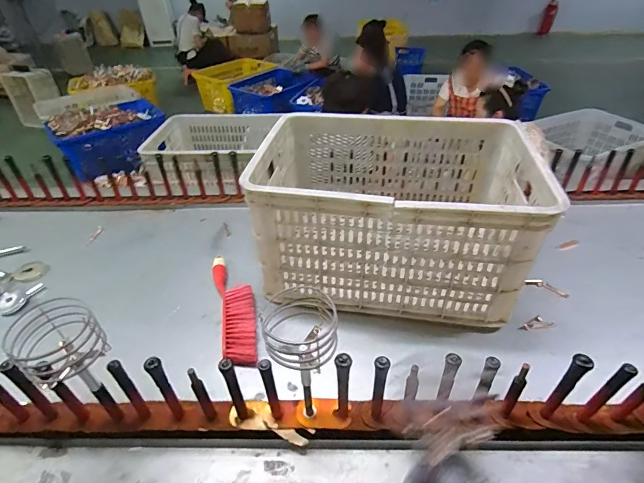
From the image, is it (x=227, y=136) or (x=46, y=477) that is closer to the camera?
(x=46, y=477)

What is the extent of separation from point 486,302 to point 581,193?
0.58 m

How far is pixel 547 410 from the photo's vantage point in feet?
1.85

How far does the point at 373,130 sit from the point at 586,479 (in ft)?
2.34

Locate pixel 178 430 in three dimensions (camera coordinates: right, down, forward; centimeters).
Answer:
(-22.1, 29.2, 57.2)

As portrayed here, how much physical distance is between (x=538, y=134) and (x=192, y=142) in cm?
145.1

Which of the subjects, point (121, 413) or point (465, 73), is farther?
point (465, 73)

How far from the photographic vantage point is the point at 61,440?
57.7 cm

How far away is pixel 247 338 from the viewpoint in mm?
677

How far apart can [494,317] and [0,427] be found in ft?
2.82

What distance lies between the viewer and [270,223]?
0.66m

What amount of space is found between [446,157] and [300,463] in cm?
68.7

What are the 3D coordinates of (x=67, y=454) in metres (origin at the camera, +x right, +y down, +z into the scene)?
(-0.390, 0.327, 0.569)

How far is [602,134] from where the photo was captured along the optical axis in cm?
230.9

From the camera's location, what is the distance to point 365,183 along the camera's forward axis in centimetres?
92.8

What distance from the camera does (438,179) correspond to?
895mm

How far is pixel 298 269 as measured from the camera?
0.72 m

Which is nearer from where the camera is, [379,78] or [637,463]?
[637,463]

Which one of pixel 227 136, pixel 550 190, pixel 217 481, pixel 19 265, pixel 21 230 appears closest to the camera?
pixel 217 481

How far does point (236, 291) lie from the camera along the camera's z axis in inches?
29.83

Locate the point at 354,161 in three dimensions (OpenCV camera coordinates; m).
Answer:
(0.079, -0.194, 0.896)

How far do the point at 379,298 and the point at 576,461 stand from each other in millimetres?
382

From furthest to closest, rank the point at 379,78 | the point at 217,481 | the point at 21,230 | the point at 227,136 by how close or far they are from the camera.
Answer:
the point at 379,78
the point at 227,136
the point at 21,230
the point at 217,481
